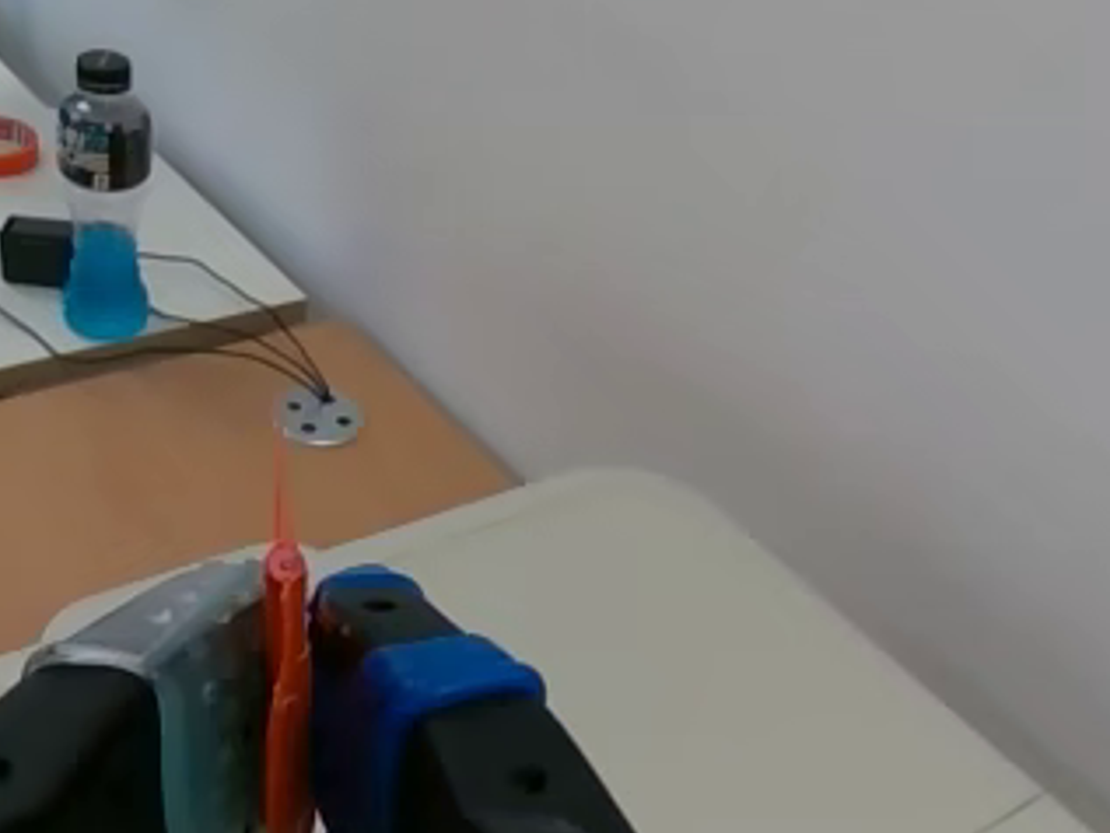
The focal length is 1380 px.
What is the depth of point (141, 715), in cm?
10.0
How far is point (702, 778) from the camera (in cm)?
58.3
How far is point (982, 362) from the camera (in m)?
0.721
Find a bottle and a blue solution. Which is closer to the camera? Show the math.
Bottle: at (106, 131), depth ≈ 102.0 cm
Blue solution: at (106, 299), depth ≈ 114.1 cm
Compare the depths: 102.0 < 114.1
Closer to the camera: bottle
